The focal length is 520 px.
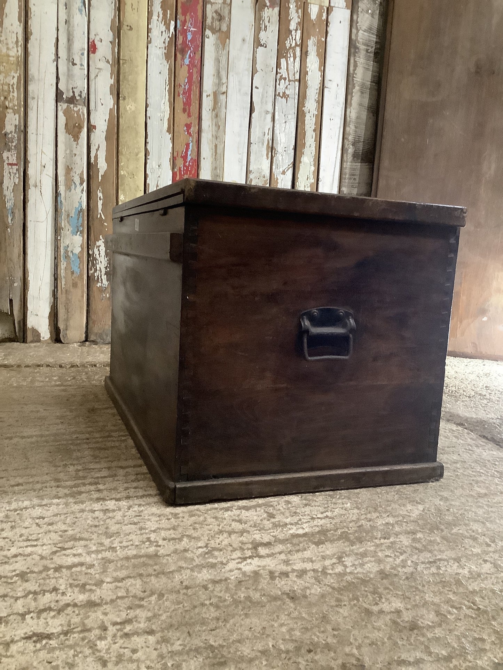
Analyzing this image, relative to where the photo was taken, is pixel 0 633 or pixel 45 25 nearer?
pixel 0 633

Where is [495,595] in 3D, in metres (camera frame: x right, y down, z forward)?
(0.33, 0.36, 0.72)

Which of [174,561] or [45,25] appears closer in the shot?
[174,561]

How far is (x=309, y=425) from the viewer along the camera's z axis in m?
1.01

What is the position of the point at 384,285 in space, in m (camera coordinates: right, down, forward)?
(0.26, -0.10, 1.03)

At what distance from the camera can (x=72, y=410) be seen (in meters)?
1.42

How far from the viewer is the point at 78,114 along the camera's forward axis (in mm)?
2236

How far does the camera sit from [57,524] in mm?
844

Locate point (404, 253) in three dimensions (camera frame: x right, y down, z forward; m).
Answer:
(0.30, -0.16, 1.03)

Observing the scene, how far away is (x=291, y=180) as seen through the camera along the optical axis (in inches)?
99.7

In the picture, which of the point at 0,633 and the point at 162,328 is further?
the point at 162,328

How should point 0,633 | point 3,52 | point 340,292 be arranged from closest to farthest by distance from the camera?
point 0,633 < point 340,292 < point 3,52

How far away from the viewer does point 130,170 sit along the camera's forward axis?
233 cm

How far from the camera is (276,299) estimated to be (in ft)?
3.16

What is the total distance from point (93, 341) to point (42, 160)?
0.81 meters

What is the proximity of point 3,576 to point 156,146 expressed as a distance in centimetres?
202

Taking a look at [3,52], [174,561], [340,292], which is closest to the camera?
[174,561]

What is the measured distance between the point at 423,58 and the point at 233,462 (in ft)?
7.20

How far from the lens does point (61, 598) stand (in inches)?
26.2

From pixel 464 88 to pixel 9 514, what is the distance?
2388 millimetres

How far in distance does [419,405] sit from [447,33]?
77.7 inches

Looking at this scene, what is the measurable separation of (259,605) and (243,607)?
0.8 inches

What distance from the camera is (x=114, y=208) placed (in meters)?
1.51
